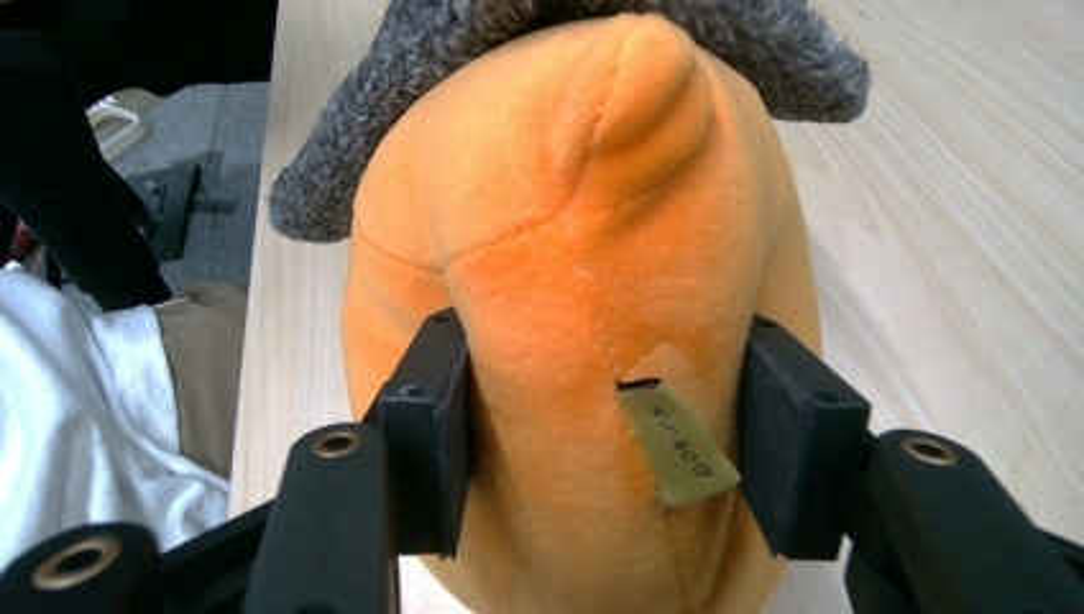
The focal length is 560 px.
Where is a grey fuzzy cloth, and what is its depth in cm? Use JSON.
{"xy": [770, 37], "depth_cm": 9.5}
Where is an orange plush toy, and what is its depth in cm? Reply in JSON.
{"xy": [576, 211], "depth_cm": 7.8}
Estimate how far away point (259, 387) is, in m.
0.21
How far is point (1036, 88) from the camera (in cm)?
27.0
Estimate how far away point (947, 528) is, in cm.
5.4
